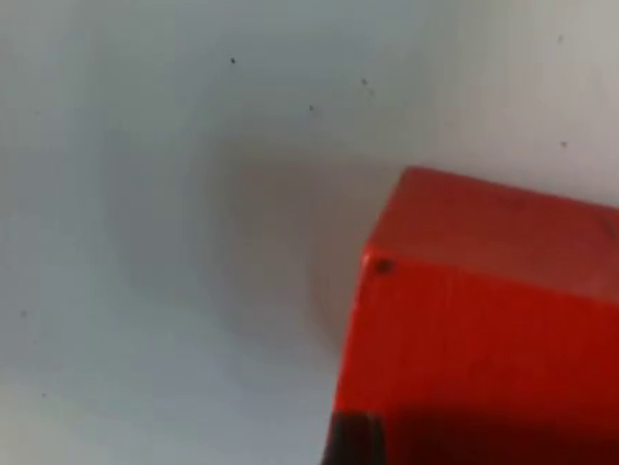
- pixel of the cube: column 534, row 348
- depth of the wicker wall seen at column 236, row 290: no wicker wall in view
